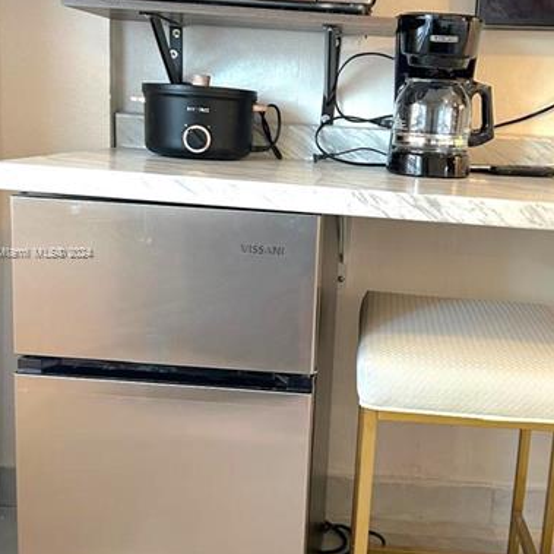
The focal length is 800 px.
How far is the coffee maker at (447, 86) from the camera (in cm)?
138.2
